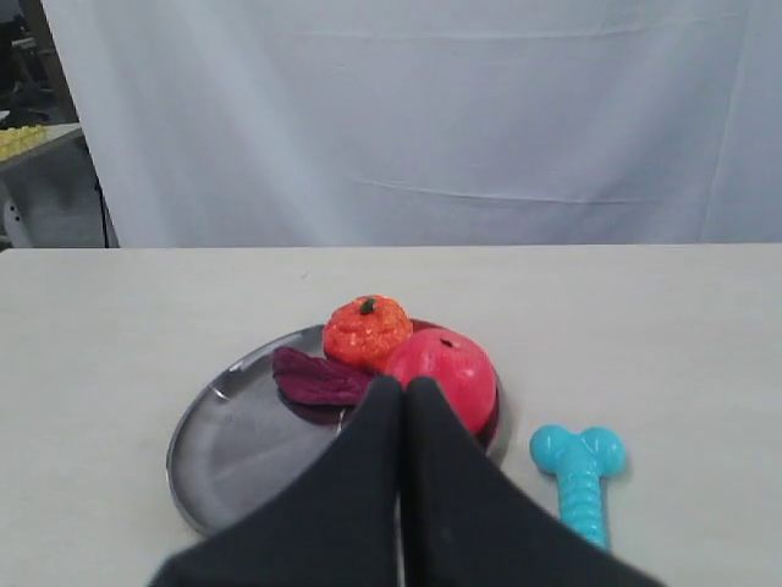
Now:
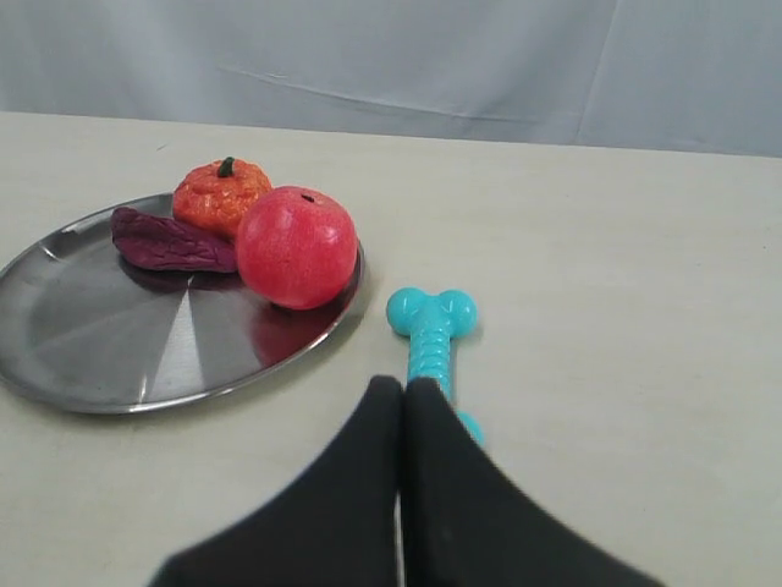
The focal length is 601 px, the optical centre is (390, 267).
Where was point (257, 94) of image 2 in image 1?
[382, 209]
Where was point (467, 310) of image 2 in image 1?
[613, 448]
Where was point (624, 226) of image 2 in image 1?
[775, 340]
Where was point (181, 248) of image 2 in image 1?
[332, 384]
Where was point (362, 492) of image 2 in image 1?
on the gripper
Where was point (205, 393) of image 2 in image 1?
hidden
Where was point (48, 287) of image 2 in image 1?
[222, 425]
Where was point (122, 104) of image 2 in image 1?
[267, 228]
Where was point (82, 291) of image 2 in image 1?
[250, 428]
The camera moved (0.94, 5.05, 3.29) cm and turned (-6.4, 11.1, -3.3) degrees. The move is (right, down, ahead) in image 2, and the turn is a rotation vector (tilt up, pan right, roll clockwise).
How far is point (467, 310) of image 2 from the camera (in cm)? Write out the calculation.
Same point in image 1: (613, 448)
Lens distortion: small
Corrected for the turn = (613, 448) rotated by (6.4, -11.1, 3.3) degrees = (476, 378)
Shift in y = 378 − 310 = 68 px
Pixels from centre = 378 − 267 = 111 px
Depth = (focal length × move down − pixels from centre × move ahead) ÷ shift = (601 × 5.05 − 111 × 3.29) ÷ 68 = (3035.05 − 365.19) ÷ 68 = 2669.86 ÷ 68 = 39.3 cm
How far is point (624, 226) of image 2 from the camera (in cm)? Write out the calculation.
Same point in image 1: (775, 340)
Lens distortion: small
Corrected for the turn = (775, 340) rotated by (6.4, -11.1, 3.3) degrees = (622, 285)
Shift in y = 285 − 226 = 59 px
Pixels from centre = 285 − 267 = 18 px
Depth = (focal length × move down − pixels from centre × move ahead) ÷ shift = (601 × 5.05 − 18 × 3.29) ÷ 59 = (3035.05 − 59.22) ÷ 59 = 2975.83 ÷ 59 = 50.4 cm
